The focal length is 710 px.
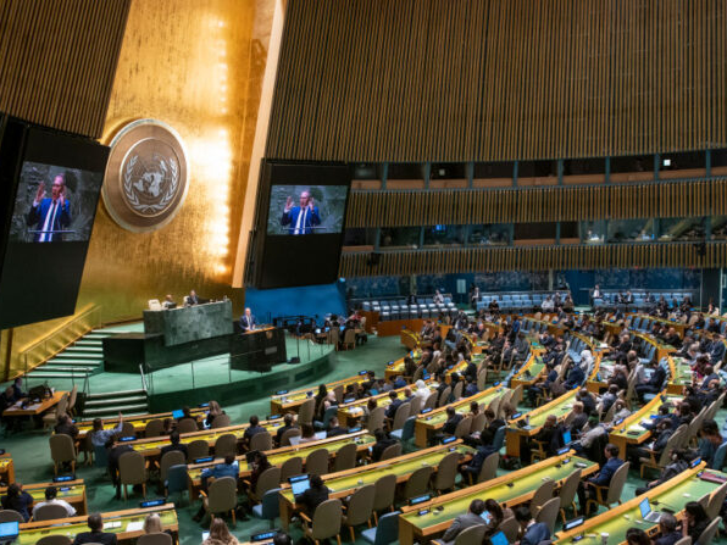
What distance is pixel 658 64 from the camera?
79.6ft

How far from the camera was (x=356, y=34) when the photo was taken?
2344 cm

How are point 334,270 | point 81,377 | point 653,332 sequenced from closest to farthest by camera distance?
point 81,377 < point 653,332 < point 334,270

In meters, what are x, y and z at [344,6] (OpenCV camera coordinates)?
(-0.62, -8.64, 23.21)

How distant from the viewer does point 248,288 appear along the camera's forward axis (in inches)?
919

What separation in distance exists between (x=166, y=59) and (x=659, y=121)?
1630 cm

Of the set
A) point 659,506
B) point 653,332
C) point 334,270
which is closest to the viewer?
point 659,506

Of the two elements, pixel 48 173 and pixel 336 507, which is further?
pixel 48 173

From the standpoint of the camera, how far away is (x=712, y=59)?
928 inches

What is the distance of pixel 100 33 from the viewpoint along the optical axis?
1490 cm

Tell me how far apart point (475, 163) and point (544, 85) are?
13.2 feet

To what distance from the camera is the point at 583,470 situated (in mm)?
8748

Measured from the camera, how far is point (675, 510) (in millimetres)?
7369

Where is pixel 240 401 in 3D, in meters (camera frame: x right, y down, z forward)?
(-2.82, 2.97, 16.38)

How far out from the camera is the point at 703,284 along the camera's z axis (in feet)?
90.0

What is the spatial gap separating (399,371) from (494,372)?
111 inches

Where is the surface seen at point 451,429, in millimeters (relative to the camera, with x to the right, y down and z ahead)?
(1392, 2480, 11282)

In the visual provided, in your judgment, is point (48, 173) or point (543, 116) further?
point (543, 116)

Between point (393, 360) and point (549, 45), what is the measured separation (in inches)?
487

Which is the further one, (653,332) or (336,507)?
(653,332)

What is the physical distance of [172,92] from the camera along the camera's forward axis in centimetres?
1992

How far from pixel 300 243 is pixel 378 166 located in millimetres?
5822

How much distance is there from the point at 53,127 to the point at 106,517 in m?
9.36
